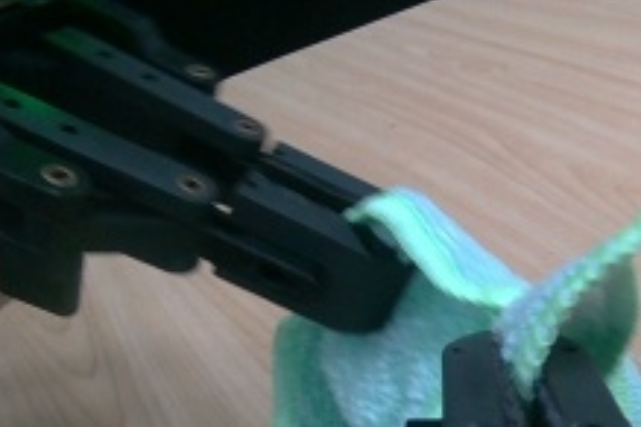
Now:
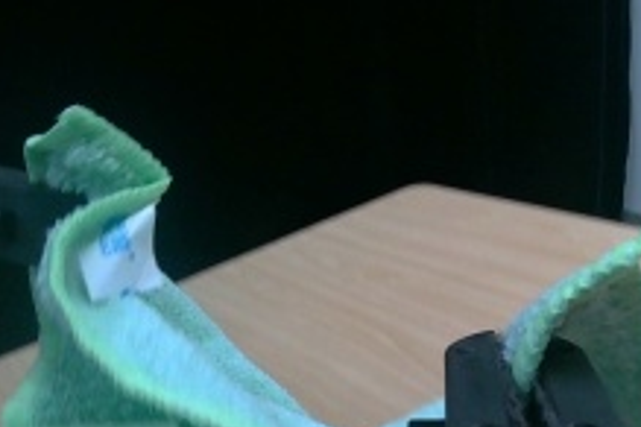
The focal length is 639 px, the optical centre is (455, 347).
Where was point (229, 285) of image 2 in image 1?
[294, 76]
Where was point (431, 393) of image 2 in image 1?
[550, 206]
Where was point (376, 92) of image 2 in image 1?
out of view
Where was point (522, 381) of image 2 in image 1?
on the gripper
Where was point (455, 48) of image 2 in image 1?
out of view
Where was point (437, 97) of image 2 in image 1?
out of view
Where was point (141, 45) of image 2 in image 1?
out of view
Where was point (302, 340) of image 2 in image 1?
[381, 139]
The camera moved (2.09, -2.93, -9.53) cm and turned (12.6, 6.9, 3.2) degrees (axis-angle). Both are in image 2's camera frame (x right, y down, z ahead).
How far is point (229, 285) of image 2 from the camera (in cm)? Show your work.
Match in image 1: (294, 76)
Lens distortion: small
With the camera's turn undone = (294, 76) rotated by (-12.6, -6.9, -3.2) degrees = (211, 234)
Disparity in y = 234 - 285 = -51 px
Pixels from centre = 234 - 347 = -113 px
Depth = (focal length * move down - pixels from centre * move ahead) / disparity = (639 * (-2.93) - (-113) * (-9.53)) / (-51) = (-1872.27 - 1076.89) / (-51) = -2949.16 / (-51) = 57.8 cm
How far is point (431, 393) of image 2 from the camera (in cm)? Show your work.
Match in image 1: (550, 206)
Lens distortion: small
With the camera's turn undone = (550, 206) rotated by (-12.6, -6.9, -3.2) degrees = (467, 347)
Disparity in y = 347 - 393 = -46 px
Pixels from centre = 347 - 347 = 0 px
Depth = (focal length * move down - pixels from centre * move ahead) / disparity = (639 * (-2.93) - 0 * (-9.53)) / (-46) = (-1872.27 - 0) / (-46) = -1872.27 / (-46) = 40.7 cm
